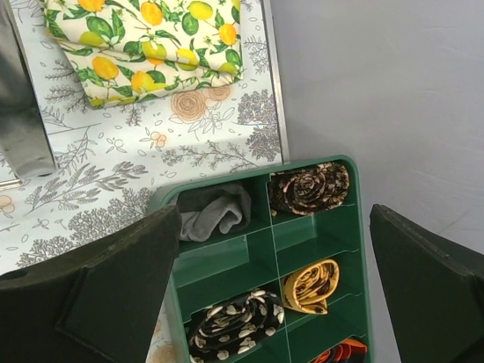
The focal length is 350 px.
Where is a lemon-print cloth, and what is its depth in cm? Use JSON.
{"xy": [145, 24], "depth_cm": 32.7}
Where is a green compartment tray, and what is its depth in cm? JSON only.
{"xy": [213, 270], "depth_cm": 40.5}
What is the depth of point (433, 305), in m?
0.088
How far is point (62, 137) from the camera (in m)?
0.317
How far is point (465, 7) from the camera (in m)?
0.273
